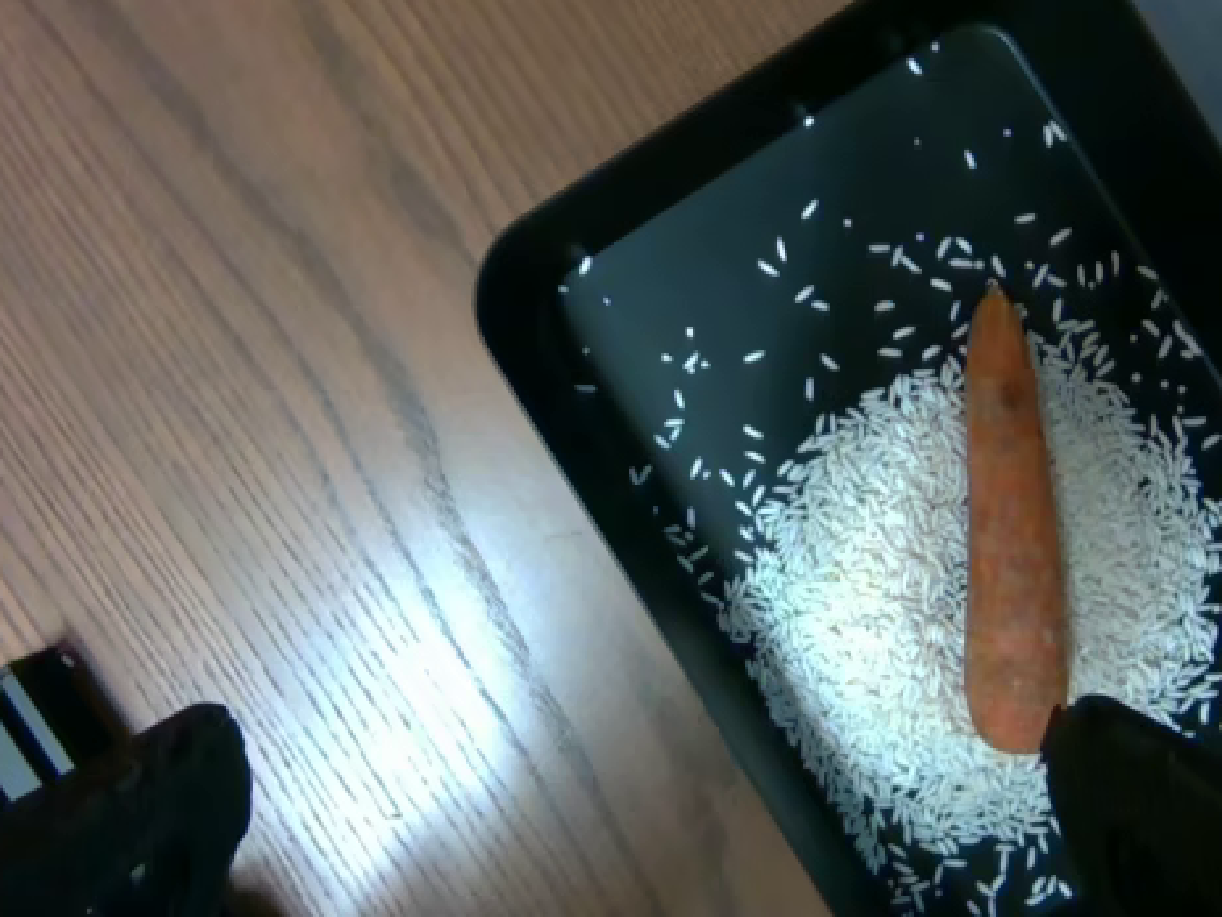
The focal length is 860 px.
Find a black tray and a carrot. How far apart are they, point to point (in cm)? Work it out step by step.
Black tray: pixel (580, 364), depth: about 26.5 cm
Carrot: pixel (1012, 538), depth: about 23.5 cm
Gap across the image: about 13.1 cm
Depth gap = 26.5 - 23.5 = 3.0 cm
Total distance = sqrt(gap across the image^2 + depth gap^2) = sqrt(13.1^2 + 3.0^2) = 13.4 cm
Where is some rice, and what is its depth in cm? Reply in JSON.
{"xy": [873, 625], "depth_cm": 25.8}
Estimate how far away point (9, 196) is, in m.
0.283
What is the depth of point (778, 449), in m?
0.261
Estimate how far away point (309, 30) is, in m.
0.270
